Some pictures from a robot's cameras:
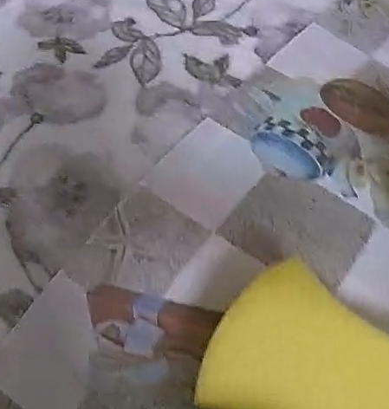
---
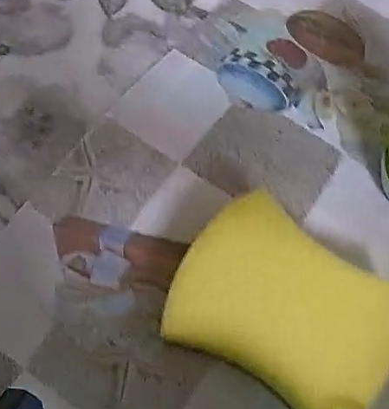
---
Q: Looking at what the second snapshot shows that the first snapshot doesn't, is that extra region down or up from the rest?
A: down
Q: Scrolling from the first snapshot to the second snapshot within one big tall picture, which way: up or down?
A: down
